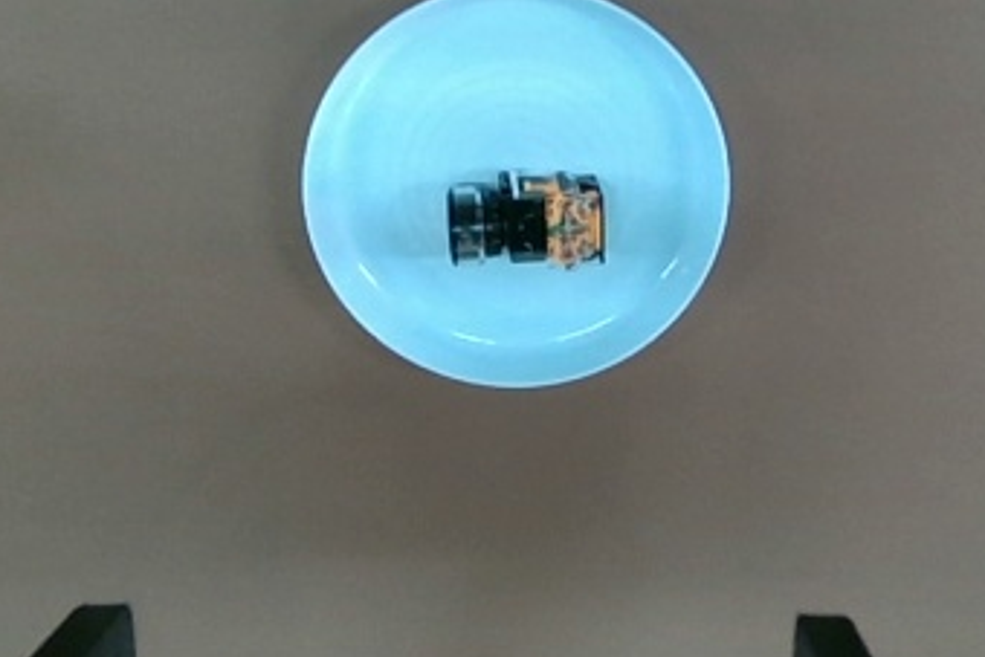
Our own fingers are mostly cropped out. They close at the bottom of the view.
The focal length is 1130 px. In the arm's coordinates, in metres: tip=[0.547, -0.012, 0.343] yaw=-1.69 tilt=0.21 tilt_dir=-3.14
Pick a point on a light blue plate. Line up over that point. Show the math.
Light blue plate: pixel (499, 76)
Going straight down, the gripper lands at: (493, 118)
Offset right in the picture ≈ 0.004 m
Offset up in the picture ≈ 0.019 m
Picture right, in the arm's axes = (cos(yaw), sin(yaw)) = (cos(-1.69), sin(-1.69)) = (-0.119, -0.993)
Picture up, in the arm's axes = (-sin(yaw), cos(yaw)) = (0.993, -0.119)
Move = offset right · picture right + offset up · picture up = 0.004 · (-0.119, -0.993) + 0.019 · (0.993, -0.119) = (0.018, -0.006) m
Goal = tip + move = (0.547, -0.012) + (0.018, -0.006) = (0.565, -0.018) m
Distance to move = √(0.018² + (-0.006)²) = 0.019 m
Lined up before moving (within 0.02 m)? 0.019 < 0.02, so yes
